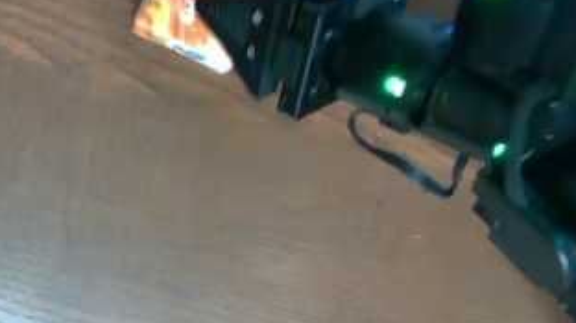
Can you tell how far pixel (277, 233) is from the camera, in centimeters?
About 44.5 centimeters

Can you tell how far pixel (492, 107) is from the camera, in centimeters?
About 29.8 centimeters

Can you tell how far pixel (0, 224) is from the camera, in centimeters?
About 38.4 centimeters

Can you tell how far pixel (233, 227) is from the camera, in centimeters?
About 43.5 centimeters

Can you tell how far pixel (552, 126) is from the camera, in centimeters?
About 27.0 centimeters

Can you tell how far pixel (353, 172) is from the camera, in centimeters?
About 46.6 centimeters

